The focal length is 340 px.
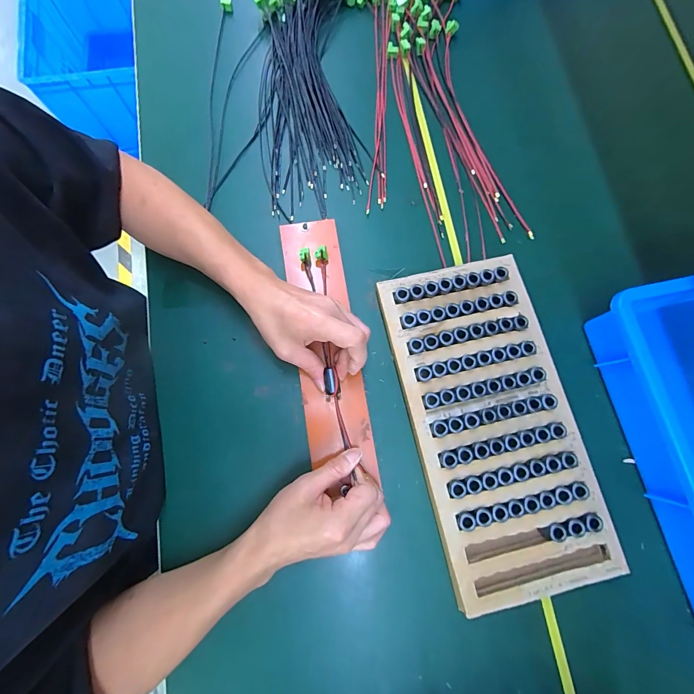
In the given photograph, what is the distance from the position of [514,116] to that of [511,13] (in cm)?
19.4

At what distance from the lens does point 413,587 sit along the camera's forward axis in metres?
0.361

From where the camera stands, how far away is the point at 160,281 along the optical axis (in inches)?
16.18

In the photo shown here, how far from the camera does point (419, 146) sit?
484 mm

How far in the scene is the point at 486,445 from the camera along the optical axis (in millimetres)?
367

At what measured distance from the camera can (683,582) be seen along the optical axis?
369 millimetres

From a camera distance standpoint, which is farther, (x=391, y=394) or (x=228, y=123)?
(x=228, y=123)

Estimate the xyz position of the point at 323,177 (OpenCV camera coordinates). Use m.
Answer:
(-0.033, -0.231, 0.462)

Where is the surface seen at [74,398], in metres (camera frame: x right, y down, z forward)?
(-0.205, 0.039, 0.251)

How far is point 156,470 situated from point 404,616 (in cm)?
30.3

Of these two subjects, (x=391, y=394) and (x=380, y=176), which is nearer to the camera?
(x=391, y=394)

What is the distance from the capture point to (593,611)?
1.244ft

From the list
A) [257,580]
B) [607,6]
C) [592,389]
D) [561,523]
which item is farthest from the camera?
[607,6]

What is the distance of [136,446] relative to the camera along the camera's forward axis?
0.323 m

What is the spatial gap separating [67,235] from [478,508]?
1.566 ft

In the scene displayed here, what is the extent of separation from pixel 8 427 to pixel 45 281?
0.356 feet

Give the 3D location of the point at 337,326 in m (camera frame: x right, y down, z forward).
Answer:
(-0.009, -0.020, 0.323)

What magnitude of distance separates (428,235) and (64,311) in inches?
15.65

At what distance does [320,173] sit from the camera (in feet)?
1.515

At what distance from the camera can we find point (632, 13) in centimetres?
55.5

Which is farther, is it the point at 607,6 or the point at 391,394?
the point at 607,6

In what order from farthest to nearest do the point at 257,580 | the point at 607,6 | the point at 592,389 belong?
1. the point at 607,6
2. the point at 592,389
3. the point at 257,580

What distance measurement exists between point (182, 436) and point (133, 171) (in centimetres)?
29.4
